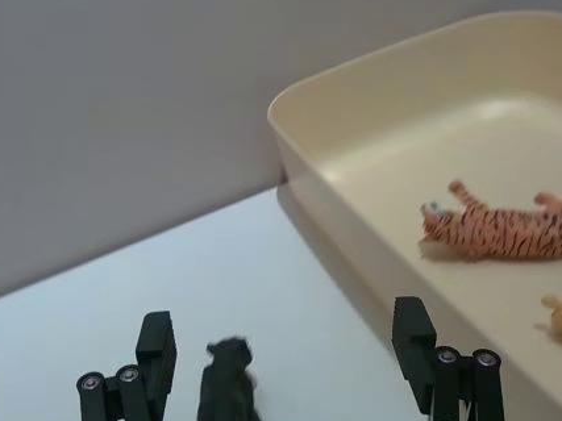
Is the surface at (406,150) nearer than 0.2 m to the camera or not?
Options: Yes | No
No
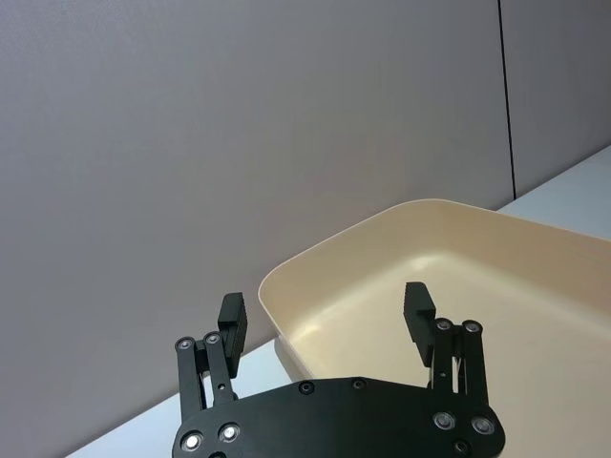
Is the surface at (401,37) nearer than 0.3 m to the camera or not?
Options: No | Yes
No
